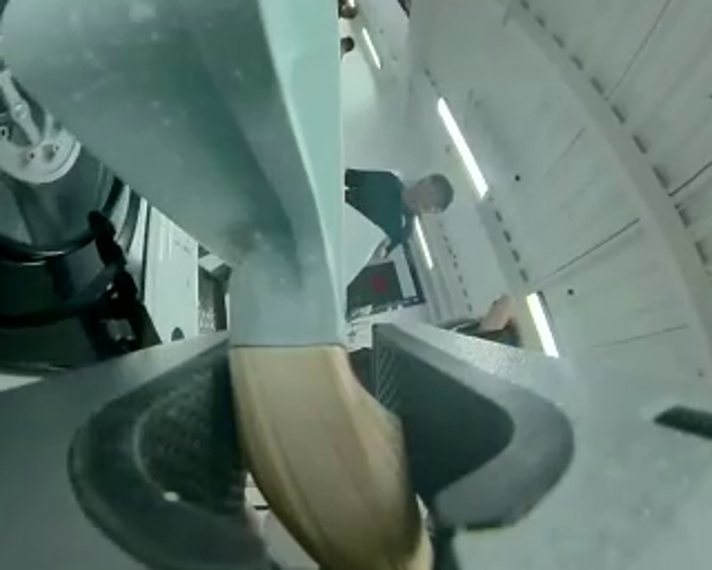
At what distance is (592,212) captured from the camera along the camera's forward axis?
7.348 ft

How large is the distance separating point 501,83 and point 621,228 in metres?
1.68

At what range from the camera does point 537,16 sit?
1852mm

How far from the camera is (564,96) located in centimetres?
198.7

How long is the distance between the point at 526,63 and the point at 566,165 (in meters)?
0.89

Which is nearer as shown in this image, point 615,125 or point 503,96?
point 615,125

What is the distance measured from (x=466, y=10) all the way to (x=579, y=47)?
1583 millimetres

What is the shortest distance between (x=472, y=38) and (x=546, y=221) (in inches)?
76.64

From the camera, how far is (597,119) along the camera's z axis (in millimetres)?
1750

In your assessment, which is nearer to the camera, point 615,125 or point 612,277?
point 615,125

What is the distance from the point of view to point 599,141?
1783 millimetres

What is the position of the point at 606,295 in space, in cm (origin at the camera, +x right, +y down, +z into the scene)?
(189.7, 19.1, 240.6)

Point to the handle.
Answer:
(321,468)

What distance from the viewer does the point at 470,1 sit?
2449mm

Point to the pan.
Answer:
(208, 25)

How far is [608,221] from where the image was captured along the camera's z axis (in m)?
2.12

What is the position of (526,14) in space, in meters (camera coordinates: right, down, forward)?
(1.413, -1.926, 1.908)

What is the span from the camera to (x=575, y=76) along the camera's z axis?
5.859 ft
